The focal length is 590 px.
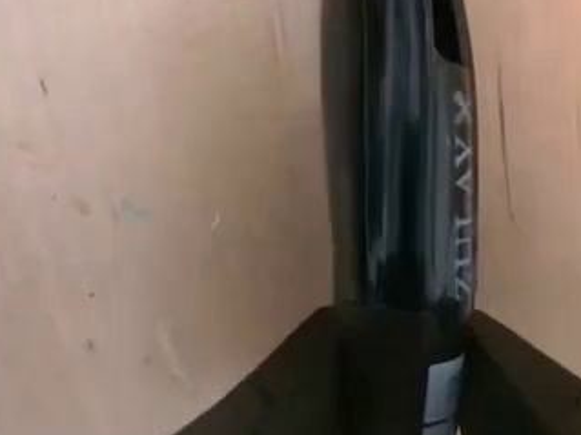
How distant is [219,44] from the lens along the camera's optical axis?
101 mm

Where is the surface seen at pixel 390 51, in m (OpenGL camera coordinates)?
(0.013, 0.021, -0.075)

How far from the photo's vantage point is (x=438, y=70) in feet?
0.249

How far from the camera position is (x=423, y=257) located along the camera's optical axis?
0.079 meters

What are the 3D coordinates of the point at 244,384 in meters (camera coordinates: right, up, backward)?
(-0.005, -0.021, -0.074)

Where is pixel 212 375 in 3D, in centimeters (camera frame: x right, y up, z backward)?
(-1.4, -3.0, -11.3)

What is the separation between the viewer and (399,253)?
79 mm

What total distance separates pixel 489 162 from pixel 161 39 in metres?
0.061

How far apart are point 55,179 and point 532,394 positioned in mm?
82

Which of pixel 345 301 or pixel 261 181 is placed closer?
pixel 345 301

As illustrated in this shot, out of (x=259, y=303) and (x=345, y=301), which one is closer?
(x=345, y=301)

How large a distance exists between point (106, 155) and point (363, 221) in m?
0.048

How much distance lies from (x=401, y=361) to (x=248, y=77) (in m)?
0.054

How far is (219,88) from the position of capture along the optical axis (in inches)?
4.04

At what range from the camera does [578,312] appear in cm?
11.4

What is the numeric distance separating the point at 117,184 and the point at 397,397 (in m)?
0.059

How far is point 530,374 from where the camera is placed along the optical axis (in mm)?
75

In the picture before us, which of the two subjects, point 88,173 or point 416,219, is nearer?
point 416,219

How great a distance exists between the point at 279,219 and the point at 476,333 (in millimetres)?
40

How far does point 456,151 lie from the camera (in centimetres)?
7.8

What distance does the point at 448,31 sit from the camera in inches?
3.05
